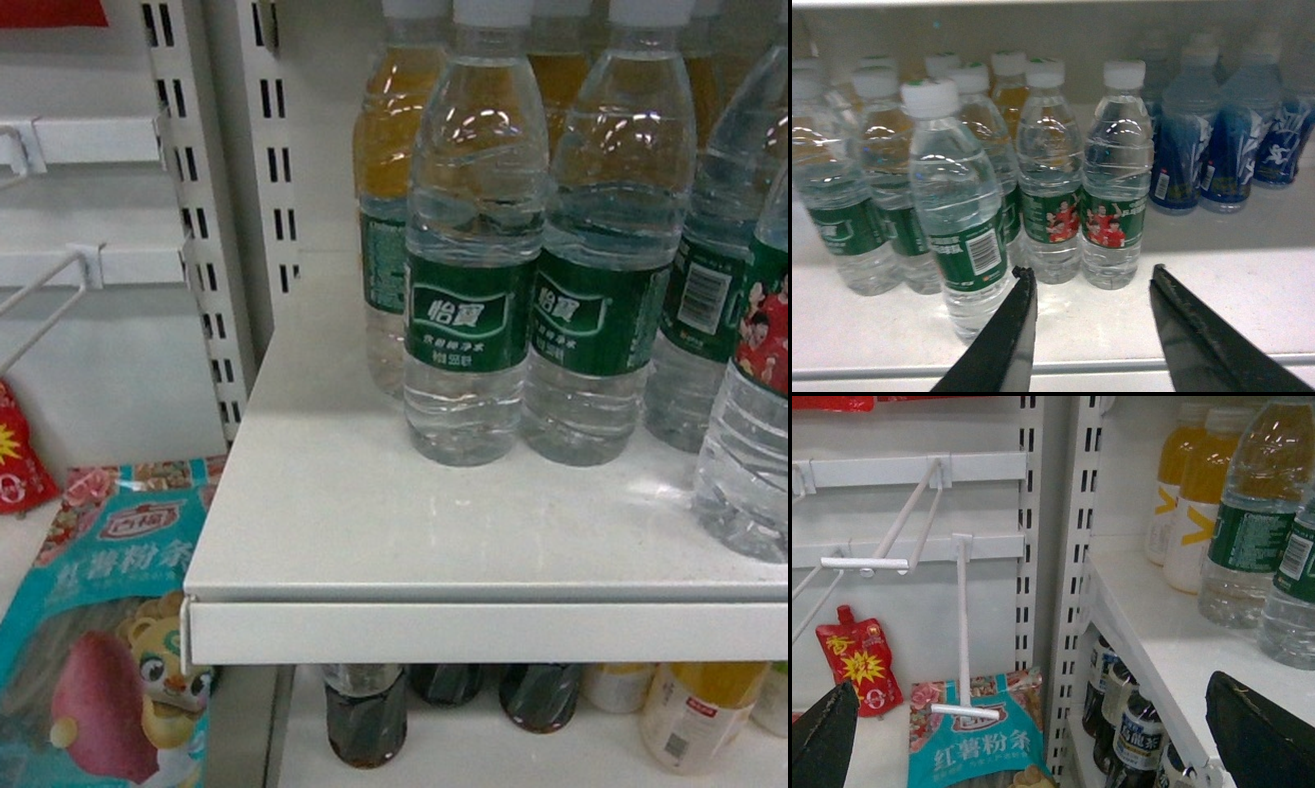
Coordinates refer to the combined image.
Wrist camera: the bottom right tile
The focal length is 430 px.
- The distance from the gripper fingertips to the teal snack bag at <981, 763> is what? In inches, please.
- approx. 17.3 in
